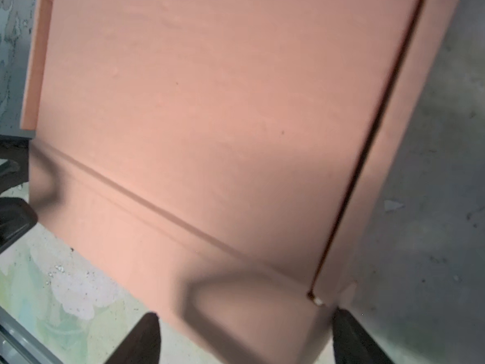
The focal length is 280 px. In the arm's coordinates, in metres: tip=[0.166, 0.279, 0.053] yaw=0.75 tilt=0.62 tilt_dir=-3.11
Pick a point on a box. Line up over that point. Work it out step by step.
Box: pixel (236, 38)
Going straight down, the gripper lands at: (238, 326)
Offset right in the image ≈ 0.001 m
Offset up in the image ≈ 0.088 m
Image right, in the arm's axes = (cos(yaw), sin(yaw)) = (cos(0.75), sin(0.75)) = (0.732, 0.682)
Image up, in the arm's axes = (-sin(yaw), cos(yaw)) = (-0.682, 0.732)
Move = offset right × image right + offset up × image up = 0.001 × (0.732, 0.682) + 0.088 × (-0.682, 0.732) = (-0.059, 0.065) m
Target = tip + move = (0.166, 0.279) + (-0.059, 0.065) = (0.107, 0.344) m
Distance to move = √((-0.059)² + 0.065²) = 0.088 m
Already lined up (within 0.02 m)? 0.088 ≥ 0.02, so no
